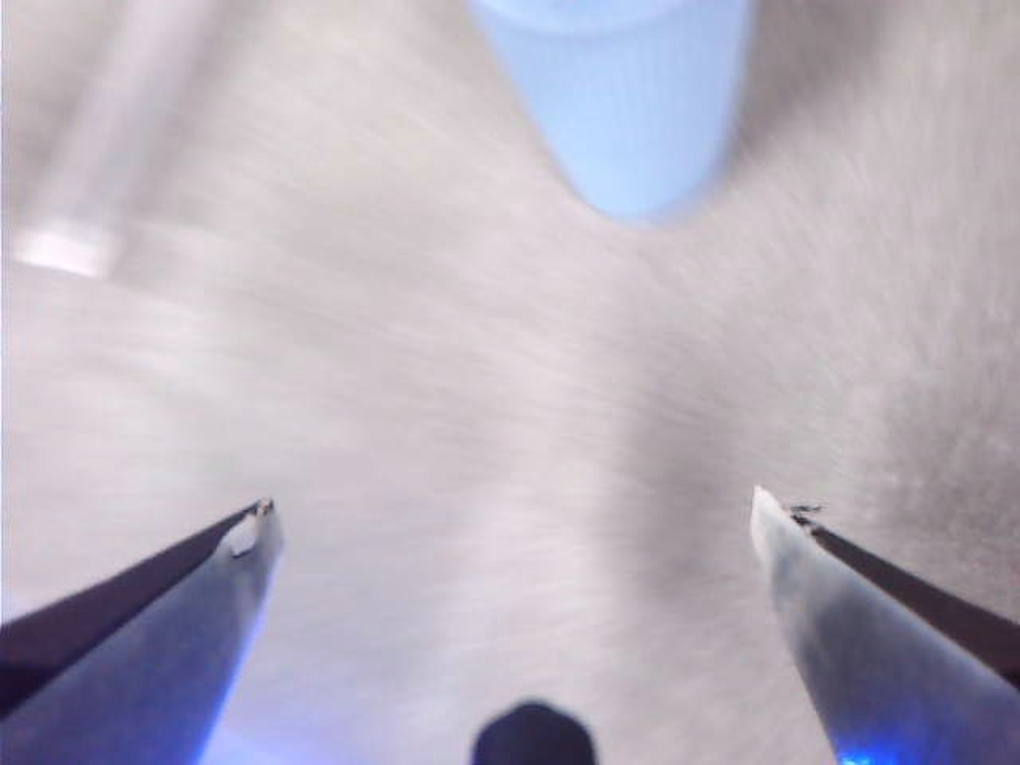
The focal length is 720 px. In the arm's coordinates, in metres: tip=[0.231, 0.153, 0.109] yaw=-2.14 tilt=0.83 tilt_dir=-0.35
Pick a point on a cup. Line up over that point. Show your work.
Cup: at (625, 96)
Going straight down, the gripper lands at: (600, 603)
Offset right in the picture ≈ 0.023 m
Offset up in the picture ≈ 0.125 m
Picture right, in the arm's axes = (cos(yaw), sin(yaw)) = (cos(-2.14), sin(-2.14)) = (-0.539, -0.842)
Picture up, in the arm's axes = (-sin(yaw), cos(yaw)) = (0.842, -0.539)
Move = offset right · picture right + offset up · picture up = 0.023 · (-0.539, -0.842) + 0.125 · (0.842, -0.539) = (0.093, -0.087) m
Goal = tip + move = (0.231, 0.153) + (0.093, -0.087) = (0.324, 0.066) m
Distance to move = √(0.093² + (-0.087)²) = 0.127 m
Lined up before moving (within 0.02 m)? 0.127 ≥ 0.02, so no
